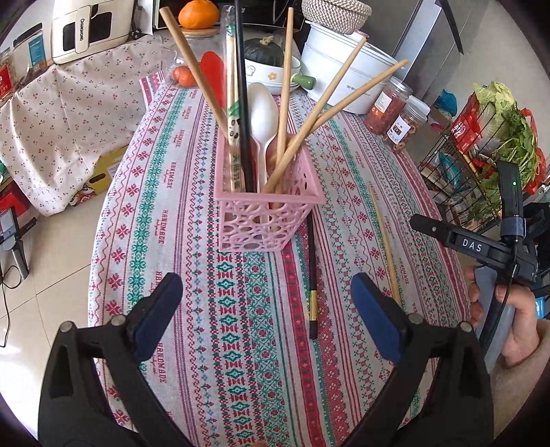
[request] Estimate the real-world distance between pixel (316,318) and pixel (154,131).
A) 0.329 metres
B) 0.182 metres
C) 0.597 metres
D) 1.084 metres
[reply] A
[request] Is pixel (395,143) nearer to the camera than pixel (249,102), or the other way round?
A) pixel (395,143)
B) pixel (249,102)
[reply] B
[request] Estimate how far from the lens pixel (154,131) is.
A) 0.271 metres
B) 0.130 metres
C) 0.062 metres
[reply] A
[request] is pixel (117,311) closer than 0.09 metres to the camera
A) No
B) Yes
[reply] A
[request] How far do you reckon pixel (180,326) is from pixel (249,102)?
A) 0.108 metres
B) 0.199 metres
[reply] B
